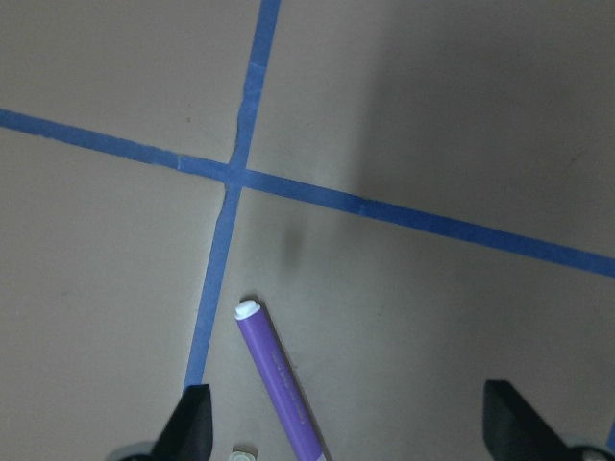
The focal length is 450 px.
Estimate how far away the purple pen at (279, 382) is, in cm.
26.7
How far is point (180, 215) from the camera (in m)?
0.249
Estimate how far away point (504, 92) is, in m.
0.228
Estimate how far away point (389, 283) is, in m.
0.247
